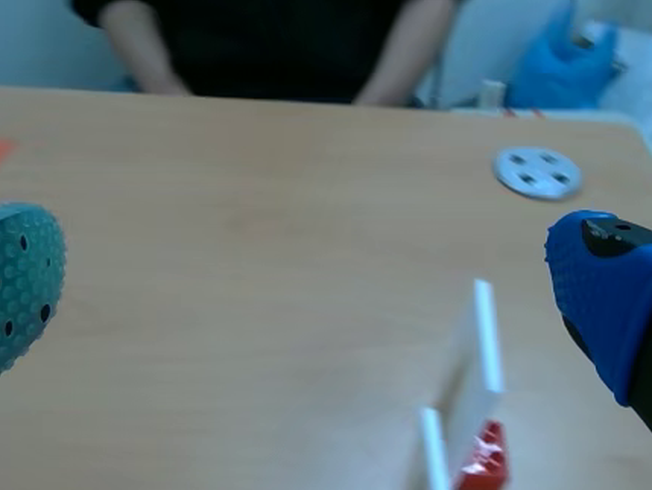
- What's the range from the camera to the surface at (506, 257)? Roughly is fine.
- roughly 0.44 m
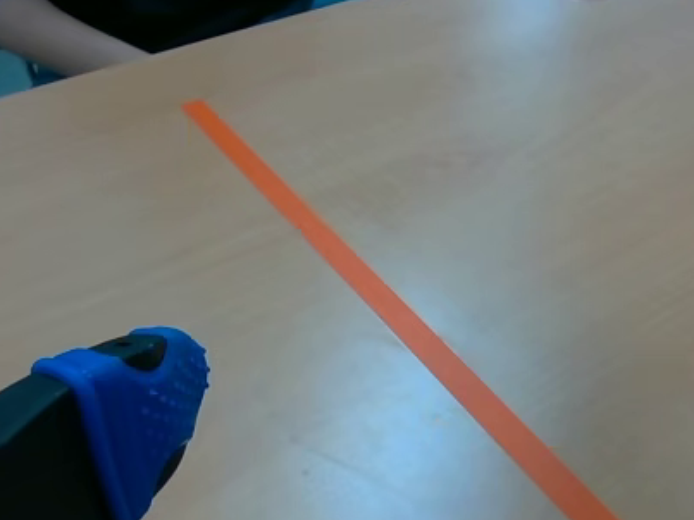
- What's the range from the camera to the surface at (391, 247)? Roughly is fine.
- roughly 0.46 m
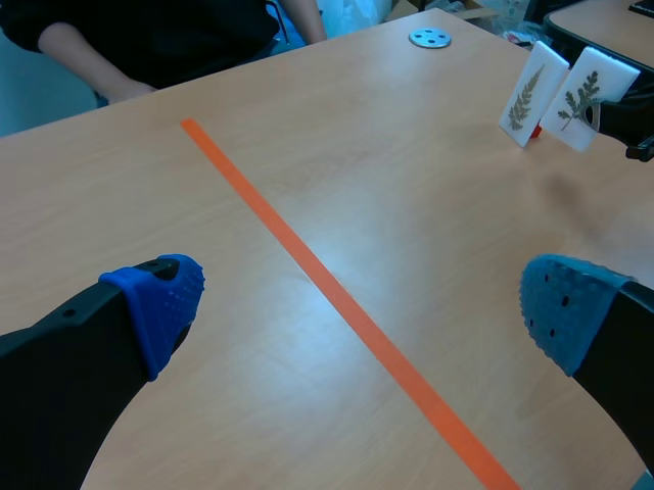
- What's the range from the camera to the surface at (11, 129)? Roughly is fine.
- roughly 0.85 m
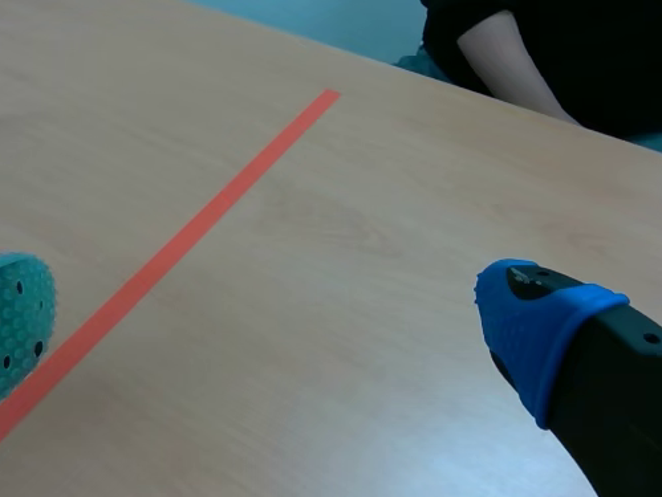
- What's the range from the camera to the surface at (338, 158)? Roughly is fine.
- roughly 0.52 m
